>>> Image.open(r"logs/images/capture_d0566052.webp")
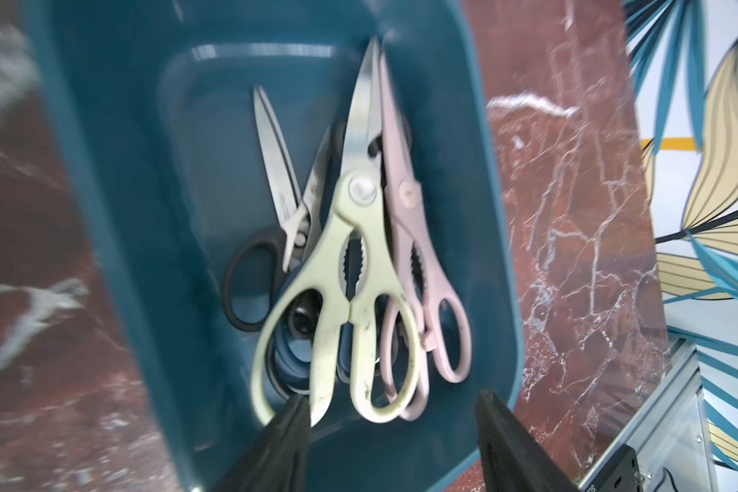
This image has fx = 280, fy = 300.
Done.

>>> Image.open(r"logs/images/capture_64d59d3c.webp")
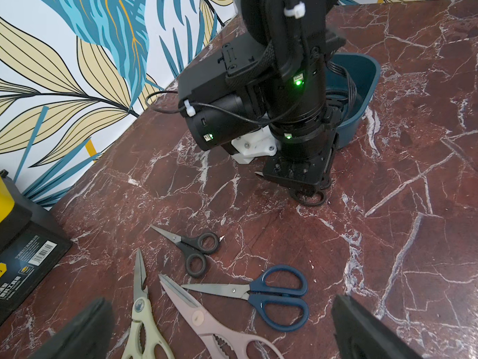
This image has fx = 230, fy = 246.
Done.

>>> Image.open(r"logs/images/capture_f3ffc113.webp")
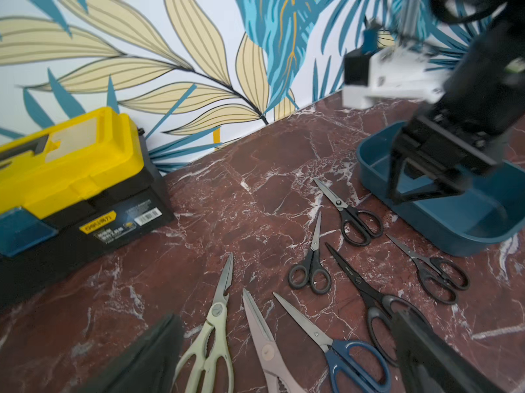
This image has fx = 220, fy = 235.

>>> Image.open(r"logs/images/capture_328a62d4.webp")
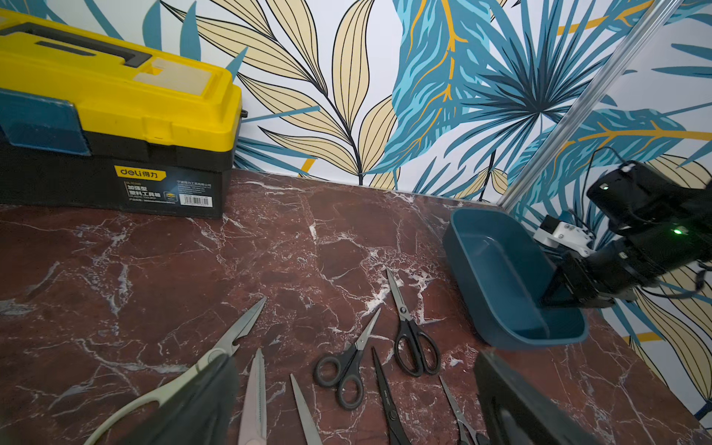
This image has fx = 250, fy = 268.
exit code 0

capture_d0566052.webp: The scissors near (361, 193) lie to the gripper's left.
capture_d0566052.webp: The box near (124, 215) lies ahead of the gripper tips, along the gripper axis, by 3 cm.
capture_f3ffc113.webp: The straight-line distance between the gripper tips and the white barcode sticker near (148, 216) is 41 cm.
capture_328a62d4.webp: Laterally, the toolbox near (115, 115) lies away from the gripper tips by 26 cm to the left.
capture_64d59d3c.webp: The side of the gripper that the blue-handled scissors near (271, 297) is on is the right.
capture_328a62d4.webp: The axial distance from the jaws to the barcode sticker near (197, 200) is 28 cm.
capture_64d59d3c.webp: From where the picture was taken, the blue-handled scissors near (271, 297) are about 27 cm away.
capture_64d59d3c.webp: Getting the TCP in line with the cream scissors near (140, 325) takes 11 cm to the left and 22 cm down.
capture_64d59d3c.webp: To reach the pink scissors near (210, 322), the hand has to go left.
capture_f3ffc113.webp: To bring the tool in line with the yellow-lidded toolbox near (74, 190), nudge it left.
